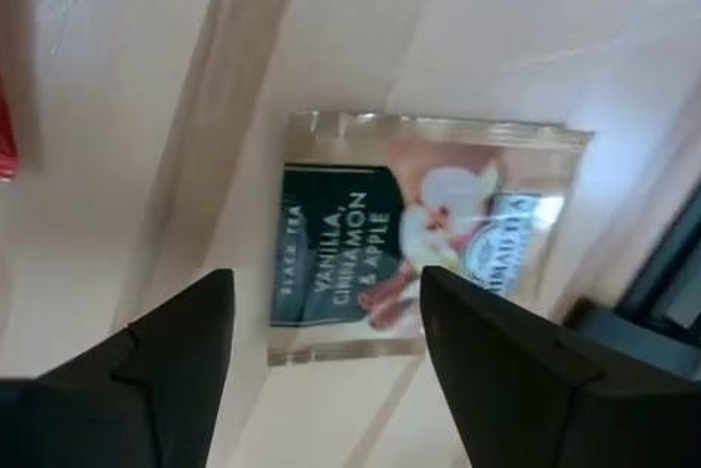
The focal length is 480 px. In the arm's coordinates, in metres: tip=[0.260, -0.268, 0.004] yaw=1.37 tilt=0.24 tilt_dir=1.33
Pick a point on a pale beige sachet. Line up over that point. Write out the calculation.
Pale beige sachet: at (417, 235)
Going straight down, the gripper lands at: (317, 270)
Offset right in the picture ≈ 0.026 m
Offset up in the picture ≈ 0.007 m
Picture right, in the arm's axes = (cos(yaw), sin(yaw)) = (cos(1.37), sin(1.37)) = (0.199, 0.980)
Picture up, in the arm's axes = (-sin(yaw), cos(yaw)) = (-0.980, 0.199)
Move = offset right · picture right + offset up · picture up = 0.026 · (0.199, 0.980) + 0.007 · (-0.980, 0.199) = (-0.002, 0.027) m
Goal = tip + move = (0.260, -0.268) + (-0.002, 0.027) = (0.258, -0.241) m
Distance to move = √((-0.002)² + 0.027²) = 0.027 m
Lined up before the move (within 0.02 m)? 0.027 ≥ 0.02, so no
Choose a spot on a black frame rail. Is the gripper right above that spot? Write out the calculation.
Black frame rail: at (681, 263)
Going straight down, the gripper lands at: (317, 270)
Offset right in the picture ≈ 0.118 m
Offset up in the picture ≈ -0.011 m
Picture right, in the arm's axes = (cos(yaw), sin(yaw)) = (cos(1.37), sin(1.37)) = (0.199, 0.980)
Picture up, in the arm's axes = (-sin(yaw), cos(yaw)) = (-0.980, 0.199)
Move = offset right · picture right + offset up · picture up = 0.118 · (0.199, 0.980) + (-0.011) · (-0.980, 0.199) = (0.034, 0.113) m
Goal = tip + move = (0.260, -0.268) + (0.034, 0.113) = (0.294, -0.155) m
Distance to move = √(0.034² + 0.113²) = 0.118 m
Lined up (within 0.02 m)? 0.118 ≥ 0.02, so no
